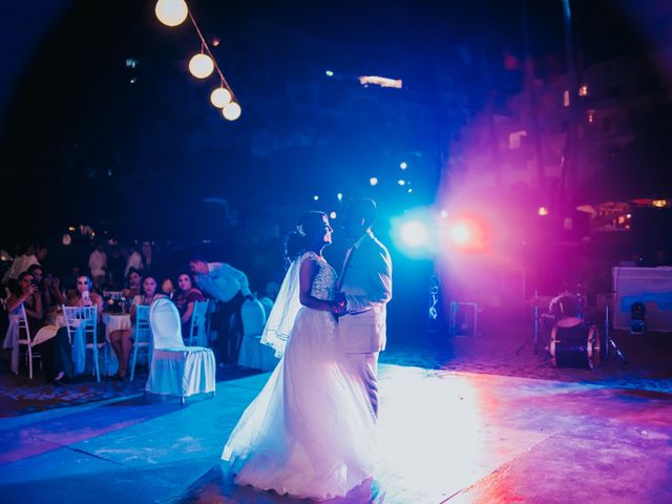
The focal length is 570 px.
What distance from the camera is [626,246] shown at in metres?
14.2

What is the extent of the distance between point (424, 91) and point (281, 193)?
10.3 meters

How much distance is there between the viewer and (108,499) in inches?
130

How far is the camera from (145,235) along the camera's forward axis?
59.9 feet

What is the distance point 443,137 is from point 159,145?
346 inches

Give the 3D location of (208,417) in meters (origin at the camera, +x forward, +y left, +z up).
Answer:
(5.18, 1.15, -1.50)

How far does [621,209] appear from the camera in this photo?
28.4m

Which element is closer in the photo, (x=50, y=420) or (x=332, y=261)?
(x=50, y=420)

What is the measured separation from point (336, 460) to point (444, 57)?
8813 mm

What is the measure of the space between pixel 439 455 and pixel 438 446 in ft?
0.66

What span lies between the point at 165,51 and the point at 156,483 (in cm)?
1655

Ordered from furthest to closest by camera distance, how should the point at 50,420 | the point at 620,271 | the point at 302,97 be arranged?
the point at 302,97
the point at 620,271
the point at 50,420

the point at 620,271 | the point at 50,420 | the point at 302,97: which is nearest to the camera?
the point at 50,420

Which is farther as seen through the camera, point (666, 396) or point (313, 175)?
point (313, 175)

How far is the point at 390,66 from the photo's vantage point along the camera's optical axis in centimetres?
3102

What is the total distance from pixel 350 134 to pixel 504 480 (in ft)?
51.4

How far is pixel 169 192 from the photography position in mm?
17234

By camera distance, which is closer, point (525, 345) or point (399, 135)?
point (525, 345)

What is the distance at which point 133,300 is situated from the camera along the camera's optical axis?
25.0ft

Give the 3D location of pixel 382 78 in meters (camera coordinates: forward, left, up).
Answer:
(34.38, -2.81, 10.44)

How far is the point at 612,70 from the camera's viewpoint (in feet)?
124

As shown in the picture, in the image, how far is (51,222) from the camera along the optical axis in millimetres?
15789

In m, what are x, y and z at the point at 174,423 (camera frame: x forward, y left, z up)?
(4.96, 1.40, -1.49)
